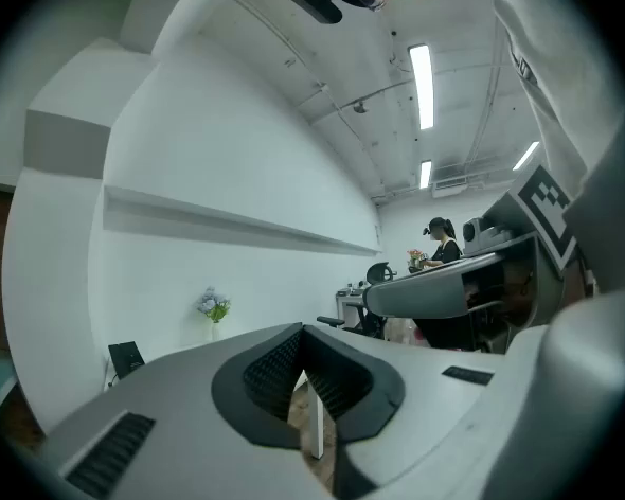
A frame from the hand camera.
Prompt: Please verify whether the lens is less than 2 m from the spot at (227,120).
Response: yes

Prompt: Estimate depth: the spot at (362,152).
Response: roughly 2.552 m

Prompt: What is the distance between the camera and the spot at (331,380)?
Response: roughly 0.075 m

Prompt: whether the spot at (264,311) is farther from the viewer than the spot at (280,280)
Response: no

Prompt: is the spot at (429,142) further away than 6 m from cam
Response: no

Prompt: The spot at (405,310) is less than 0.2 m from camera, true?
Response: yes

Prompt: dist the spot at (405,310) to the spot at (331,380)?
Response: roughly 0.068 m

